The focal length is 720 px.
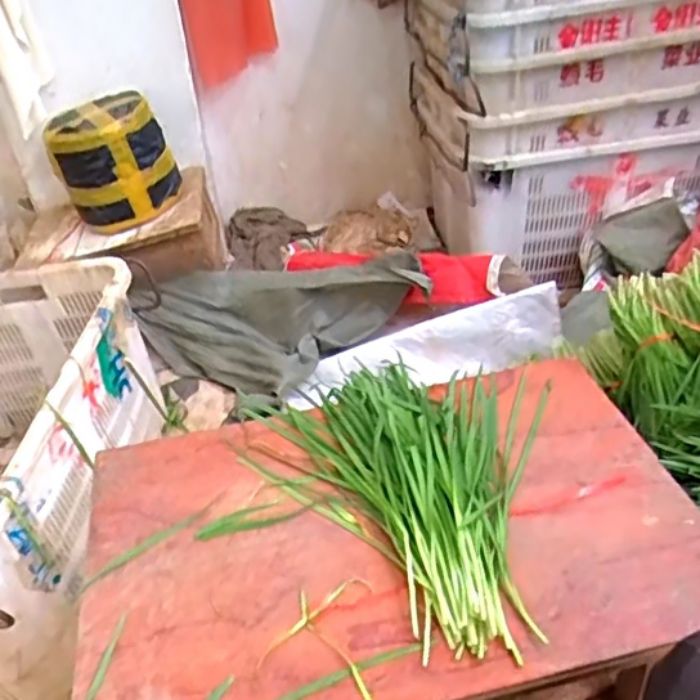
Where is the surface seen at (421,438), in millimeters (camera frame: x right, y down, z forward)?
(79, 97, 790)

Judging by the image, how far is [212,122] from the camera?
1946 mm

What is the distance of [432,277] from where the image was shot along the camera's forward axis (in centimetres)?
154.8

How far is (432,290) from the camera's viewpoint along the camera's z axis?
1.53m

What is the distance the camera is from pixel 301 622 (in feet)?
2.11

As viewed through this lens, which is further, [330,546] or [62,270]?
[62,270]

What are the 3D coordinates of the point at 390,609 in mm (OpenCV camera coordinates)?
(36, 231, 638)

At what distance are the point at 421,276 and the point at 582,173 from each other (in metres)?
0.43

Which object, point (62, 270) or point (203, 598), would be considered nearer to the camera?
point (203, 598)

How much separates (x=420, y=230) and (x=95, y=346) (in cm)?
128.4

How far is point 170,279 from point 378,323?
18.80 inches

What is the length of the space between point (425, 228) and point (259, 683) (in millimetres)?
1738

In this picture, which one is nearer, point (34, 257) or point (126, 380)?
point (126, 380)

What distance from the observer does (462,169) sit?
1.60 meters

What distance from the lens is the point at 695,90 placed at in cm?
149.6

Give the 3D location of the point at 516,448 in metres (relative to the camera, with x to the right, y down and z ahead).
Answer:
(0.184, 0.109, 0.792)

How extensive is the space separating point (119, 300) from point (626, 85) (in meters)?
1.11

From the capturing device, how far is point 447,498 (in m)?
0.70

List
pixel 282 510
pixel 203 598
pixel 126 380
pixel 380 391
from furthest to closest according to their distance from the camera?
pixel 126 380 > pixel 380 391 > pixel 282 510 > pixel 203 598

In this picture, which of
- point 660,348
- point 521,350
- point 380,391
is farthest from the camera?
point 521,350

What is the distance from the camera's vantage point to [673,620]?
61.5 centimetres

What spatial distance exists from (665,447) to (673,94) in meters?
0.93

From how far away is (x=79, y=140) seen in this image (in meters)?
1.46
